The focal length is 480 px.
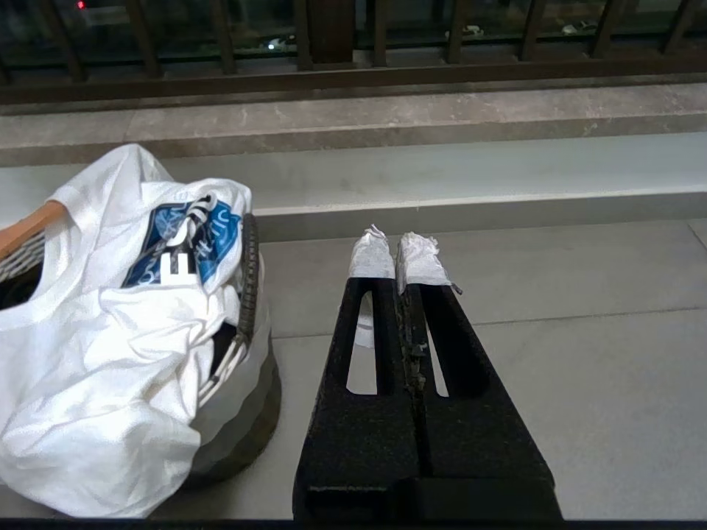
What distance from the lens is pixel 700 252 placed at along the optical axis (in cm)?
97.3

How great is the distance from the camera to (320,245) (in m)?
1.016

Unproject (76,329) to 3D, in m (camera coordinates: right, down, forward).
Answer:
(-0.275, 0.064, 0.468)

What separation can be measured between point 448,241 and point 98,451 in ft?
2.561

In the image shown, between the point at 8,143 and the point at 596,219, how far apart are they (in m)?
1.140

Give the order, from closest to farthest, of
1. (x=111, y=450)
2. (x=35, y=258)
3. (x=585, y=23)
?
1. (x=111, y=450)
2. (x=35, y=258)
3. (x=585, y=23)

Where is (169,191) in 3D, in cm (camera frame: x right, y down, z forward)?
(-23.3, -9.3, 60.0)

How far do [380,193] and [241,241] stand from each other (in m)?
0.466

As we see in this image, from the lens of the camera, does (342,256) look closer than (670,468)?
No

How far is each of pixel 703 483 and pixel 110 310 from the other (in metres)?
0.844

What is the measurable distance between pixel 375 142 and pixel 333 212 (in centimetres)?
19.4

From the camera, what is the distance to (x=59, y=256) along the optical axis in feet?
1.827

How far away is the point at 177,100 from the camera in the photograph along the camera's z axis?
2.773 ft

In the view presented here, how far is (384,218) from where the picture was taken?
3.243ft

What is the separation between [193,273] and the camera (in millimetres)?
490

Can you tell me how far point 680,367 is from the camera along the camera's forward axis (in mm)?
815

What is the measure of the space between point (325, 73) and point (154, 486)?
2.233 feet

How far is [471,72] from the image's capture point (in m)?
0.828

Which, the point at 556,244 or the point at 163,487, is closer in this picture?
the point at 163,487

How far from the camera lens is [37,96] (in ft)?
2.700

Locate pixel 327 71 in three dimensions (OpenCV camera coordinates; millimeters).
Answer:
(-45, -338, 825)

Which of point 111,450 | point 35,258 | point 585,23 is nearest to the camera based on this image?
point 111,450

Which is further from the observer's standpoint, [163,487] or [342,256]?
[342,256]
